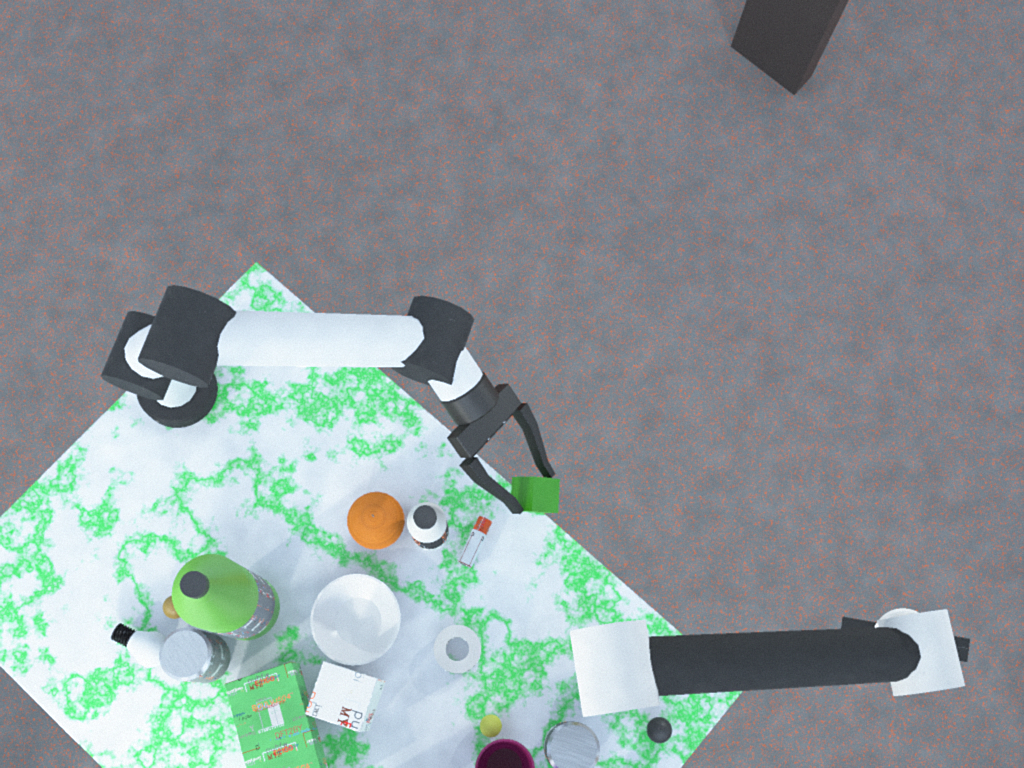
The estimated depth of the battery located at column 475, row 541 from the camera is one hundred sixty-nine centimetres.
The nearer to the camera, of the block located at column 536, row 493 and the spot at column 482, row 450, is the block located at column 536, row 493.
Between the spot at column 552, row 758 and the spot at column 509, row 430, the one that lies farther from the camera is the spot at column 509, row 430.
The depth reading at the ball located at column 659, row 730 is one hundred sixty-one centimetres.
